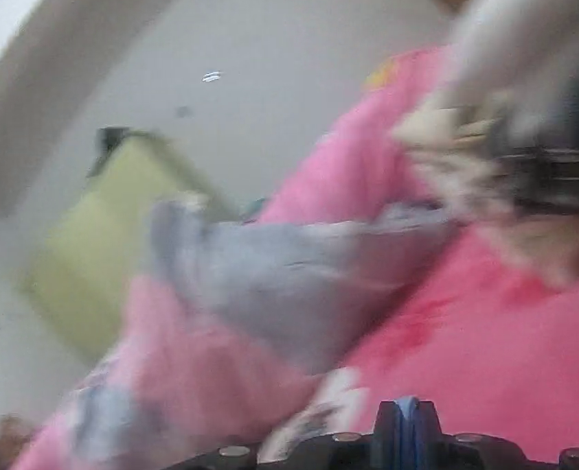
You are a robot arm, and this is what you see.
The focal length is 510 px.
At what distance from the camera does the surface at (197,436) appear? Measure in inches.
27 in.
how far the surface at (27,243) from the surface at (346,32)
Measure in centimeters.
237 cm.
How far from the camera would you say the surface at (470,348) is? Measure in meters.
0.41 m.
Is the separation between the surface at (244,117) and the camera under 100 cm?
No.
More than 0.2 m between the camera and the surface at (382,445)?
No.
